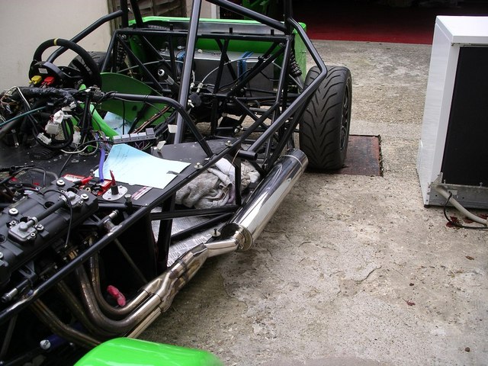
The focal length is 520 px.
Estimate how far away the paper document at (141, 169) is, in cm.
184.4
